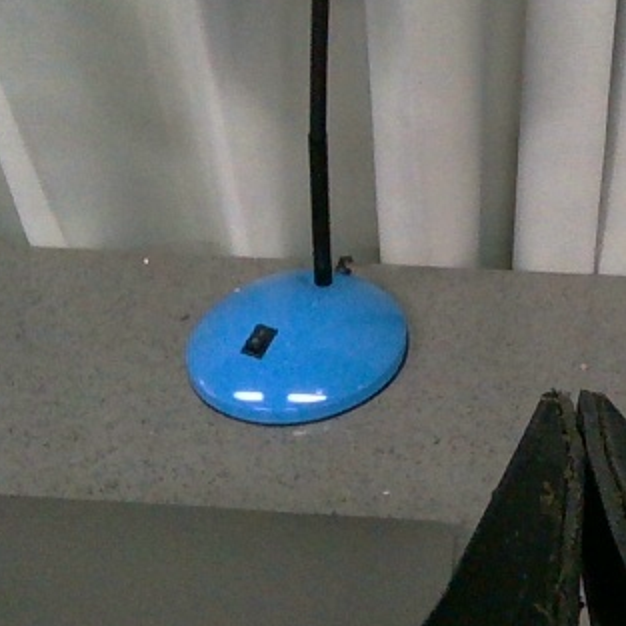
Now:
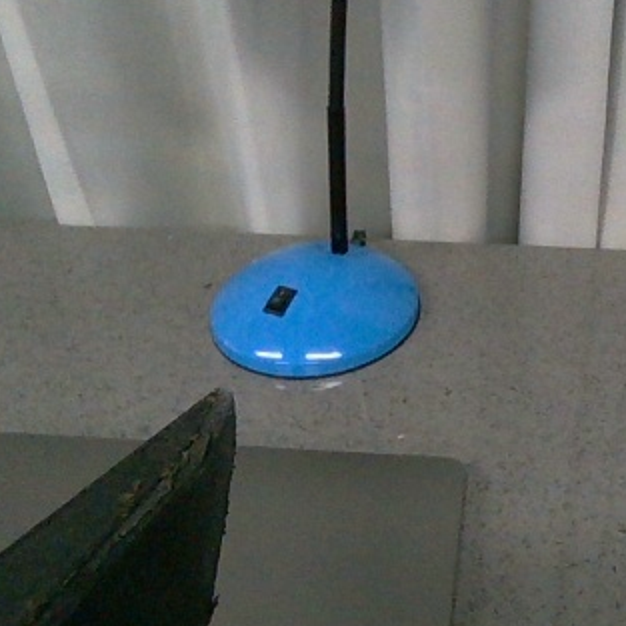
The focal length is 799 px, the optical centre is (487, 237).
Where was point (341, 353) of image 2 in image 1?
[325, 395]
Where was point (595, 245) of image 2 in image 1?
[592, 270]
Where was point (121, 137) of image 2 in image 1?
[92, 154]
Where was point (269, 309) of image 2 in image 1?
[247, 350]
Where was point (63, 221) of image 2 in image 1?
[33, 242]
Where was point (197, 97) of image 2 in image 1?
[172, 112]
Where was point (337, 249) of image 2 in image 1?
[320, 280]
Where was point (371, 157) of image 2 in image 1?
[356, 177]
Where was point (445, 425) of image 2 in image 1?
[433, 478]
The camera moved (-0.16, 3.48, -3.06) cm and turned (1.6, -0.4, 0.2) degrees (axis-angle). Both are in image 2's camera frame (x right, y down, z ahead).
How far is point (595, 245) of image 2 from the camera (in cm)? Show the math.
Match in image 1: (592, 270)
Lens distortion: small
Corrected for the turn = (592, 270) rotated by (-1.6, 0.4, -0.2) degrees = (598, 292)
Disparity in y = 292 − 245 = 47 px
Pixels from centre = 292 − 237 = 55 px
Depth = (focal length × move down − pixels from centre × move ahead) ÷ disparity = (799 × 3.48 − 55 × (-3.06)) ÷ 47 = (2780.52 − (-168.3)) ÷ 47 = 2948.82 ÷ 47 = 62.7 cm
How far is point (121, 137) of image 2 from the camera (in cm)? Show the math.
Match in image 1: (92, 154)
Lens distortion: small
Corrected for the turn = (92, 154) rotated by (-1.6, 0.4, -0.2) degrees = (100, 178)
Disparity in y = 178 − 137 = 41 px
Pixels from centre = 178 − 237 = -59 px
Depth = (focal length × move down − pixels from centre × move ahead) ÷ disparity = (799 × 3.48 − (-59) × (-3.06)) ÷ 41 = (2780.52 − 180.54) ÷ 41 = 2599.98 ÷ 41 = 63.4 cm
